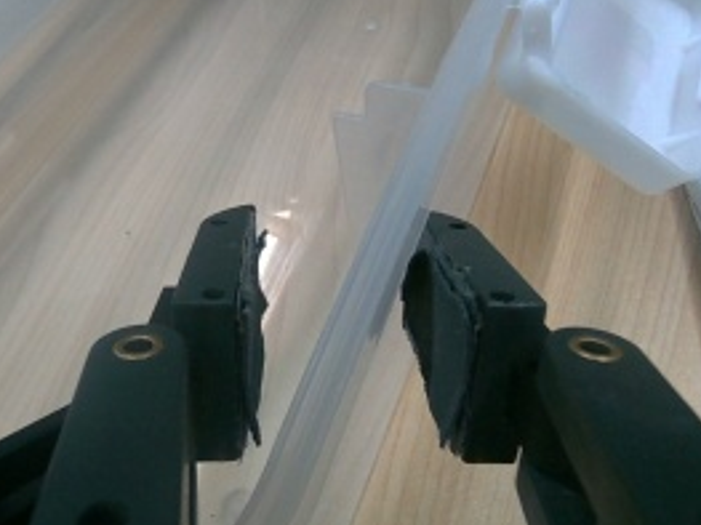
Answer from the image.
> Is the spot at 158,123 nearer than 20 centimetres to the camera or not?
No
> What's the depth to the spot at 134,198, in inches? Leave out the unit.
8.7
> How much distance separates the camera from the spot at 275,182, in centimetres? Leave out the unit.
21.9
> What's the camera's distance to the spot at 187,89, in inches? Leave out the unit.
9.9
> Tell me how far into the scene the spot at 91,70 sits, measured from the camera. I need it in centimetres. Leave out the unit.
26.6
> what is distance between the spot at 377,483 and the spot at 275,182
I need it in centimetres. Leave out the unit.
11.5
